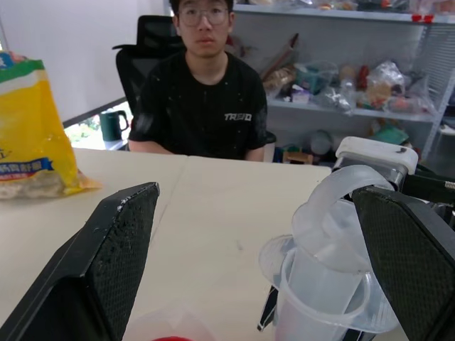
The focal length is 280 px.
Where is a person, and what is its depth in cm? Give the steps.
Position in the image: (207, 93)
Edge pixels: (148, 73), (261, 82)
Size in the image = √((261 - 148)² + (82 - 73)²) = 113 px
Real size ≈ 37.6 cm
Depth = focal length × real size / size in the image = 280 × 37.6 / 113 = 93.2 cm
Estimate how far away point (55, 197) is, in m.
0.517
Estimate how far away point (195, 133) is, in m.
0.955
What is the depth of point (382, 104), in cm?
145.6
